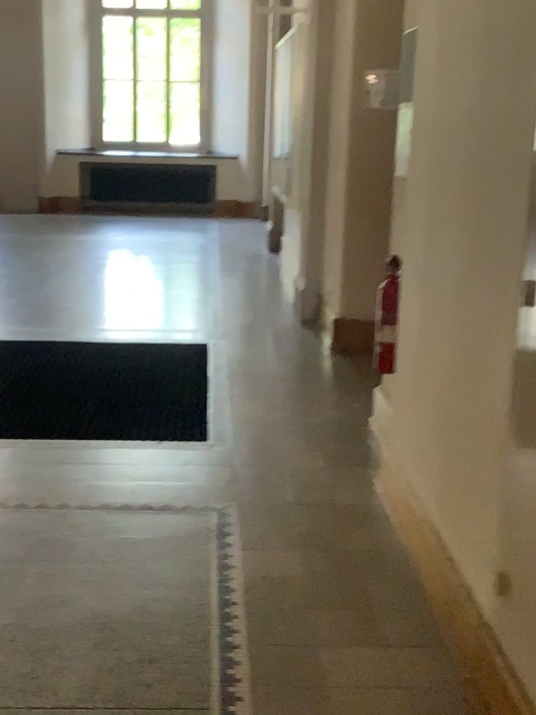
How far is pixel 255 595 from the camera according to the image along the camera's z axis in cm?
304

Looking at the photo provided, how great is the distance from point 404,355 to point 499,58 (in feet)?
3.81

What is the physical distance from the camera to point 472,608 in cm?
255

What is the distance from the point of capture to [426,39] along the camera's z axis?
2.90 meters

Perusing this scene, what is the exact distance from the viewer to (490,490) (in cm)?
238

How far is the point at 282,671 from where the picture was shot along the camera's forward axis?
2.63 m

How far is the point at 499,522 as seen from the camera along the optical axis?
2.31 meters

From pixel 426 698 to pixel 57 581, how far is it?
3.95ft

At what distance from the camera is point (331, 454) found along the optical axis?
4.32m

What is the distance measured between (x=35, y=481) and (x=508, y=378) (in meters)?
2.27

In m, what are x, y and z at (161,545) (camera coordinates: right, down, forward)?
(-0.37, 0.65, 3.36)

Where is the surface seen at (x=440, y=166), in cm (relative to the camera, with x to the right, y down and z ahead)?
(51, -57, 288)

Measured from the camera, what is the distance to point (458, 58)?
2762 mm

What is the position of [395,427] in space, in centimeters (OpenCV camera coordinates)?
(44, 25, 340)

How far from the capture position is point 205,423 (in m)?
4.66
